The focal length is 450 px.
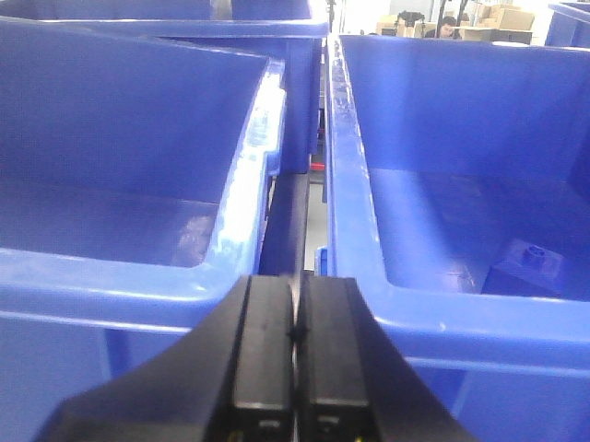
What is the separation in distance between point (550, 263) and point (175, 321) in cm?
29.0

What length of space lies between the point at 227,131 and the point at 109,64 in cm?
12.5

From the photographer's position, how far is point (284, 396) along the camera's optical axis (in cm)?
7.8

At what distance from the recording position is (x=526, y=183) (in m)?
0.58

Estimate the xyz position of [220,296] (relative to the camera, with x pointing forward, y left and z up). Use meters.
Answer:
(0.146, 0.020, -0.030)

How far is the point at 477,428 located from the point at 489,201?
422mm

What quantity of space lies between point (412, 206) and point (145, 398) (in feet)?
1.61

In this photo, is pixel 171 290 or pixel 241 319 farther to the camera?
pixel 171 290

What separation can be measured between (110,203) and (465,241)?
369 millimetres

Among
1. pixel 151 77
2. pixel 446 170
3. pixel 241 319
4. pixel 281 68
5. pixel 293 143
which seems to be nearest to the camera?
pixel 241 319

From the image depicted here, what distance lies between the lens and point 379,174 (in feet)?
1.93

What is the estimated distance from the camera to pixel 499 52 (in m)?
0.53

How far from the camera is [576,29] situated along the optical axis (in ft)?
2.73

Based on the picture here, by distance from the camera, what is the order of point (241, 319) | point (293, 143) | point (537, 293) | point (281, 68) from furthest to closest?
point (293, 143), point (281, 68), point (537, 293), point (241, 319)

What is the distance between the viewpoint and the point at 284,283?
0.368ft

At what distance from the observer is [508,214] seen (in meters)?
0.52

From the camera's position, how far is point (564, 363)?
0.462 ft

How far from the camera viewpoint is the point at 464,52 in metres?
0.53

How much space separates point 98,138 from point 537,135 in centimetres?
51.3

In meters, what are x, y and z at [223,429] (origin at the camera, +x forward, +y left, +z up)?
(0.070, 0.009, -0.035)

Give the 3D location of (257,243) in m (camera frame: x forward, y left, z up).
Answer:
(0.177, 0.010, -0.016)

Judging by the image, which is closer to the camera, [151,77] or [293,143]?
[151,77]

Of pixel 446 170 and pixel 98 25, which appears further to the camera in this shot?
pixel 446 170
